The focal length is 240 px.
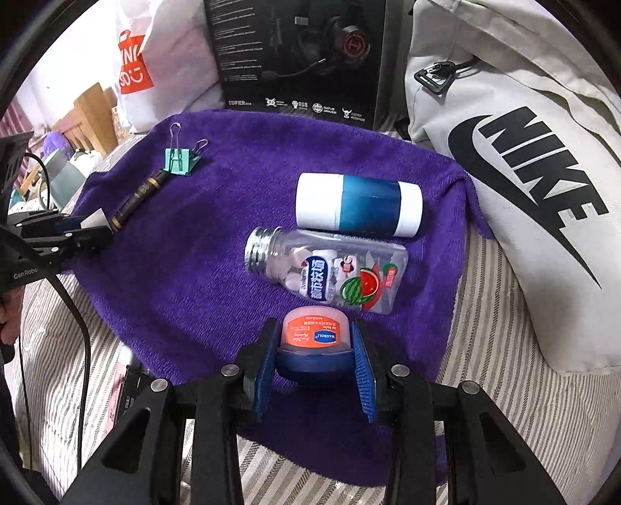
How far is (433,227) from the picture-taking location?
144mm

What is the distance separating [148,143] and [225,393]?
0.945ft

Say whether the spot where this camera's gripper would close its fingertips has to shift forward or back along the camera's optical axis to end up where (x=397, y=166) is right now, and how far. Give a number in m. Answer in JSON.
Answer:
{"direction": "forward", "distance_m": 0.033}

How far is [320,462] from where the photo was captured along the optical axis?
84 mm

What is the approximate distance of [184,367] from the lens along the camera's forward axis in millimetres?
95

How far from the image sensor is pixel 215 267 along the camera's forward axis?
0.149m

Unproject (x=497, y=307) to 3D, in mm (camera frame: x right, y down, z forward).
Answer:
(128, 30, 131)

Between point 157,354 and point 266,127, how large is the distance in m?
0.199

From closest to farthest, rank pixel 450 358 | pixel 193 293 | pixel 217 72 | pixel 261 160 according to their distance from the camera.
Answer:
pixel 450 358 → pixel 193 293 → pixel 261 160 → pixel 217 72

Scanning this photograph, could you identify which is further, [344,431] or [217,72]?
[217,72]

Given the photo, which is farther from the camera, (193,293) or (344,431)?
(193,293)

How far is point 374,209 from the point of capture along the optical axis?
13.1 centimetres

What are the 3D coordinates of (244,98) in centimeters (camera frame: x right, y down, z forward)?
(-9.3, -21.7, 24.6)

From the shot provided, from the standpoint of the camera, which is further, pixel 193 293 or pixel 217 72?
pixel 217 72

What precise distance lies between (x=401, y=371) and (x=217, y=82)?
37.2cm

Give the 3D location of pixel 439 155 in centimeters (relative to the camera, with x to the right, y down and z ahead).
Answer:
(9.2, -8.1, 14.8)

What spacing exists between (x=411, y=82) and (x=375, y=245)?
17.7 centimetres

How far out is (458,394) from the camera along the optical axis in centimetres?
6.1

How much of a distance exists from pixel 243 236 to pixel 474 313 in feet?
0.546

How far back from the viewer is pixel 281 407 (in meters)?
0.106

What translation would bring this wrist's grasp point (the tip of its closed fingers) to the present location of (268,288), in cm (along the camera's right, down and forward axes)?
(-2.9, -2.2, 1.1)

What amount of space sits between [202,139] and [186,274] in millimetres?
165

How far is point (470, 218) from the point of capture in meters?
0.160

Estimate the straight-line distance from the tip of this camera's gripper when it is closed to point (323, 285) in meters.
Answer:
0.029

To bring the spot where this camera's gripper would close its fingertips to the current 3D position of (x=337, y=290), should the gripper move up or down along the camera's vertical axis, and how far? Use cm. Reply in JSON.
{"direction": "up", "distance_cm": 2.4}

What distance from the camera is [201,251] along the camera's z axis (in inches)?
6.13

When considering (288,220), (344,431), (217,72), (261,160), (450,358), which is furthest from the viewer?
(217,72)
